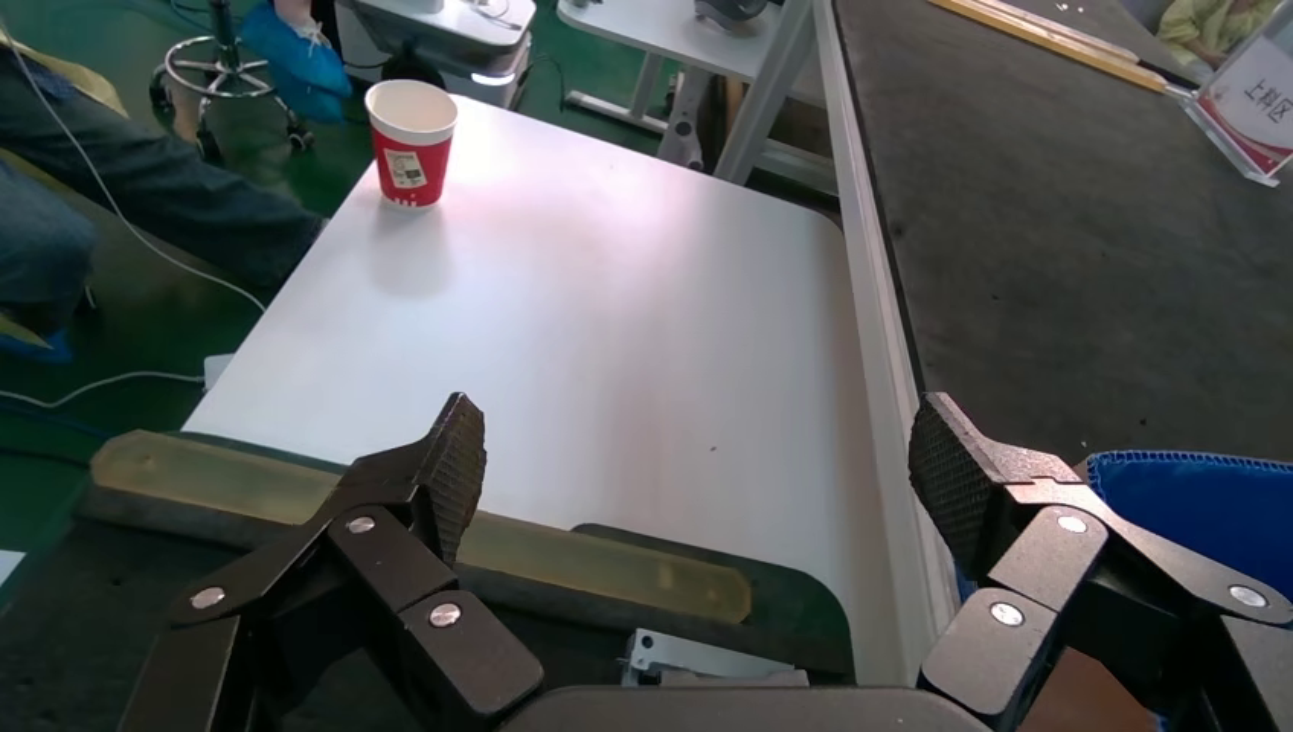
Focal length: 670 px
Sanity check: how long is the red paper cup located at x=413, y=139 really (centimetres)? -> Probably 12.8 centimetres.
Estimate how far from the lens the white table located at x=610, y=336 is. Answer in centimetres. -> About 68.9 centimetres.
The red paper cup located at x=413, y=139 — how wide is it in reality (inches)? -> It measures about 2.9 inches.
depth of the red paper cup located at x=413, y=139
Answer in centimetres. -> Estimated at 64.1 centimetres.
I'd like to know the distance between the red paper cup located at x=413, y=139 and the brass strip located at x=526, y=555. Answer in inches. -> I get 16.6 inches.
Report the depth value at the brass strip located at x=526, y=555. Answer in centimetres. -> Somewhere near 45.9 centimetres.
